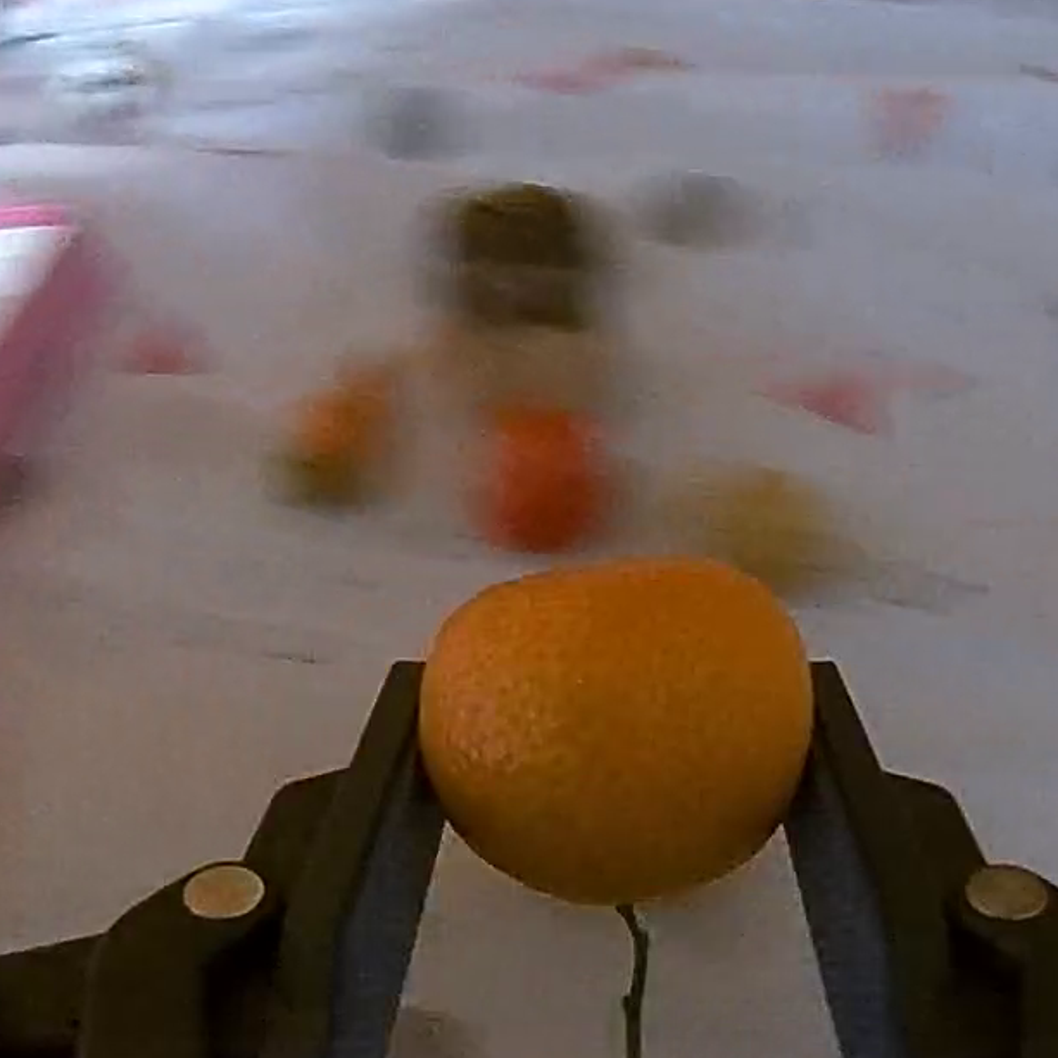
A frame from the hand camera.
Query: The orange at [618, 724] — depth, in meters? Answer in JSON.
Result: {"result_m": 0.093}
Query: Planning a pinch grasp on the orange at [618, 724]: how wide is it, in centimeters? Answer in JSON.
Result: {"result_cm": 3.7}
